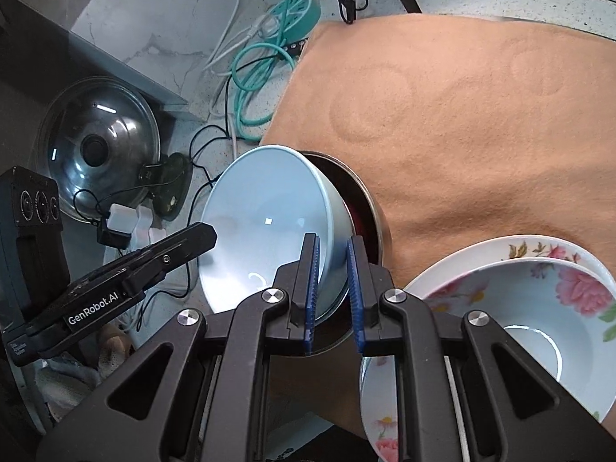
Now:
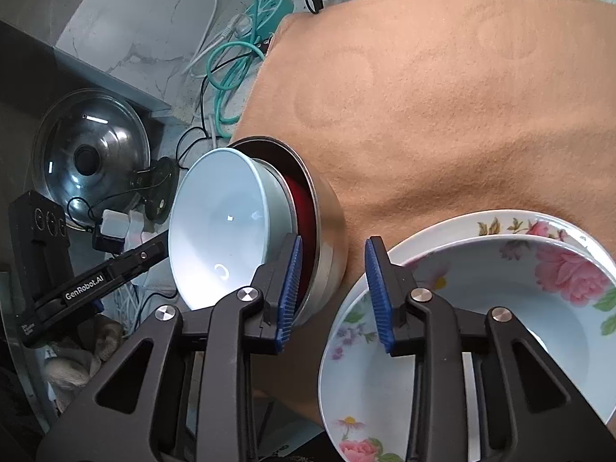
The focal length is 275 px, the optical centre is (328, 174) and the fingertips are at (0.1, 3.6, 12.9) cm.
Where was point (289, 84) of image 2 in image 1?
[323, 93]
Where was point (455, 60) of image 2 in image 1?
[491, 91]
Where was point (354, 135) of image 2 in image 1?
[394, 154]
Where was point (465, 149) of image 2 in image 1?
[497, 177]
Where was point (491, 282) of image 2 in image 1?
[519, 296]
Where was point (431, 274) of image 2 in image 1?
[473, 289]
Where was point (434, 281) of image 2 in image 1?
[474, 295]
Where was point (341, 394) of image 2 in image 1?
[382, 397]
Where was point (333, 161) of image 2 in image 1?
[371, 177]
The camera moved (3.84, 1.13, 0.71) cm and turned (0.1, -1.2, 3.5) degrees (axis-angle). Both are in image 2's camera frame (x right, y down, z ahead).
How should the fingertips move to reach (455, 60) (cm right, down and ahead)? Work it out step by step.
In image 1: (491, 91)
Lens distortion: too large to triangulate
Estimated depth ≈ 18.9 cm
Right of the camera ≈ 10.1 cm
Down from the camera ≈ -9.1 cm
Offset = (right, down, depth) - fingertips = (10.1, -9.1, 18.9) - (0.1, 3.6, 12.9) = (10.0, -12.7, 6.0) cm
Between the fingers? no
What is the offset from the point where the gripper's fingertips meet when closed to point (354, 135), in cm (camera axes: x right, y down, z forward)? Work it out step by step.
In image 1: (394, 154)
Lens distortion: small
With the camera's turn undone = (394, 154) rotated by (-0.1, 1.2, -3.5) degrees = (399, 150)
Disparity in x = 399 - 354 = 45 px
Pixels from centre = 399 - 328 = 71 px
Depth = (focal length · move right - pixels from centre · move ahead) / disparity = (275 · 3.84 - 71 · 0.71) / 45 = (1056 - 50.41) / 45 = 1005.59 / 45 = 22.3 cm
Right of the camera = (x - centre x) · depth / focal length = (354 - 328) · 22.3 / 275 = 2.1 cm
Down from the camera = (y - centre y) · depth / focal length = (135 - 174) · 22.3 / 275 = -3.2 cm
Offset = (right, down, depth) - fingertips = (2.1, -3.2, 22.3) - (0.1, 3.6, 12.9) = (2.0, -6.8, 9.4) cm
Between the fingers? no
